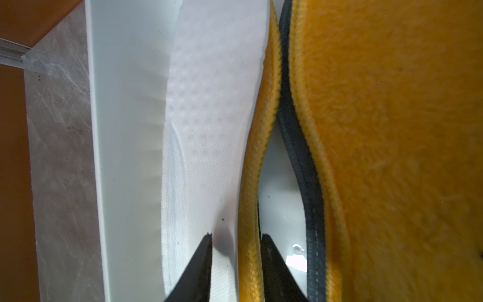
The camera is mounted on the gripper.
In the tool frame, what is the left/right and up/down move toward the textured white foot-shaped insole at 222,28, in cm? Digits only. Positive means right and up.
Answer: -1.0, 10.2
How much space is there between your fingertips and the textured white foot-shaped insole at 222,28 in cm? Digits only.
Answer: 11.7
